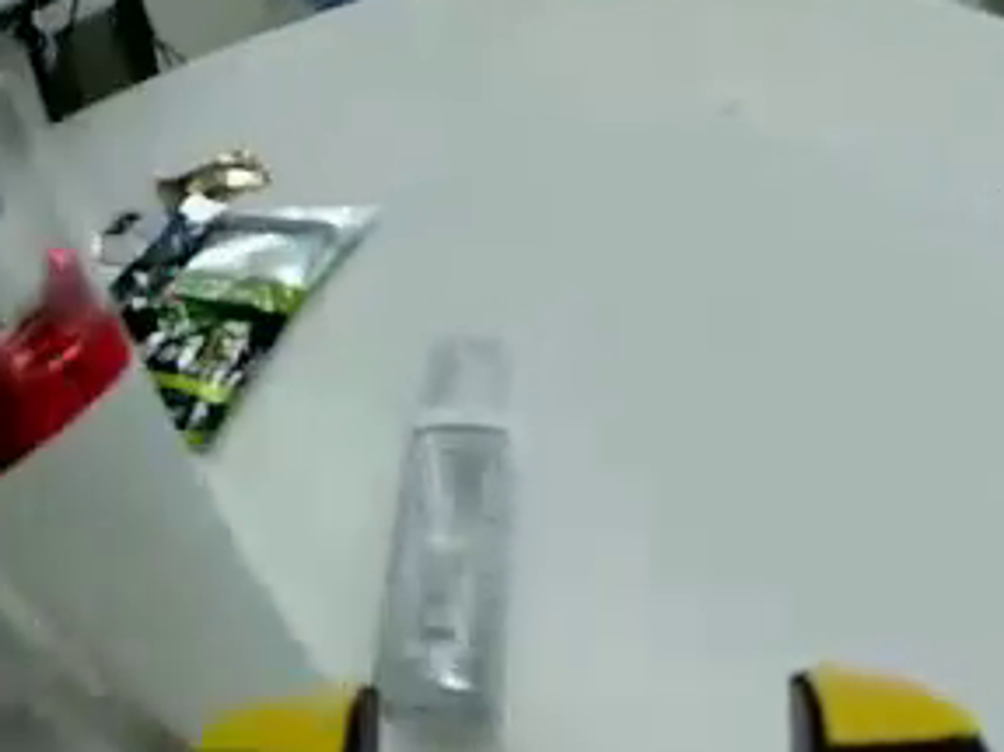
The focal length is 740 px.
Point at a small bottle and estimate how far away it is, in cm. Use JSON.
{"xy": [442, 620], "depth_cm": 15.6}
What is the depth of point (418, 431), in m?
0.201
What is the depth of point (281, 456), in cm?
23.1
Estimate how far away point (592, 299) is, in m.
0.293
